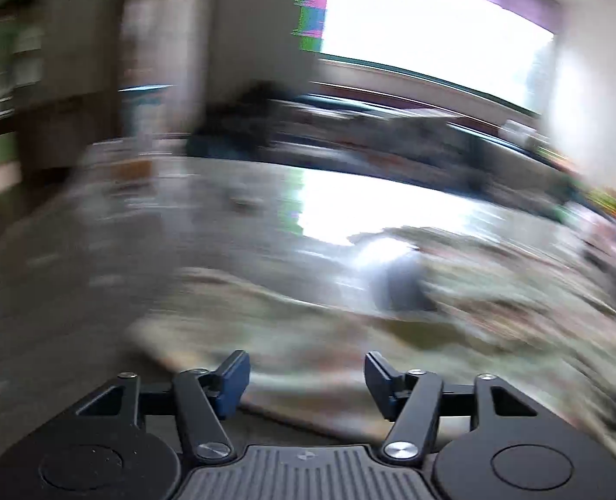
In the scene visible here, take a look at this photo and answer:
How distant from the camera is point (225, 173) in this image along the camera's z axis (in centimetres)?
52.3

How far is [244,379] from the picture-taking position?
0.408 ft

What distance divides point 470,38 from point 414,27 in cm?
52.3

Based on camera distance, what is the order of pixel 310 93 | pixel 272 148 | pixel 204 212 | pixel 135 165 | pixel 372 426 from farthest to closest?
pixel 310 93
pixel 272 148
pixel 204 212
pixel 135 165
pixel 372 426

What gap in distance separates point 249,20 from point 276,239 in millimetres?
2013

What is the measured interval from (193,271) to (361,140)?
5.589ft

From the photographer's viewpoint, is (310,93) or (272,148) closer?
(272,148)

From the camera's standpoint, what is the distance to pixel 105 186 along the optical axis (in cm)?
32.1

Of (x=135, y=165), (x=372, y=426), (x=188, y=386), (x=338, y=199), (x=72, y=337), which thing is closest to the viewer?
(x=188, y=386)

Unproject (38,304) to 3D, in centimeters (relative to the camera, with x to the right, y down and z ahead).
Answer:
(-24.2, 4.2, 21.2)

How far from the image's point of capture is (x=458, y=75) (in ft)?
7.711

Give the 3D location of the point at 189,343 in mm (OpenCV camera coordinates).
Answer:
(-83, 64, 208)

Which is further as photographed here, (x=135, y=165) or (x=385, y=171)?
(x=385, y=171)

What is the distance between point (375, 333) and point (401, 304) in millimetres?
51

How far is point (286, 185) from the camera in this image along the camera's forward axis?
0.504 metres

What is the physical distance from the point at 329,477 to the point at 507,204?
2116 mm

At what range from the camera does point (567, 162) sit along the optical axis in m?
1.863

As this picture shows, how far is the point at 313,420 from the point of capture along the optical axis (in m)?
0.171

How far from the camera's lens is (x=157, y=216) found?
372 mm

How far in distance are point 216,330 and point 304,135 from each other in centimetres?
174.4

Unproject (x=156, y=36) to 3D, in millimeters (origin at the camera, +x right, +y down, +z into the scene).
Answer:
(-1895, -2768, 3108)

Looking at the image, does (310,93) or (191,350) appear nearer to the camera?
(191,350)
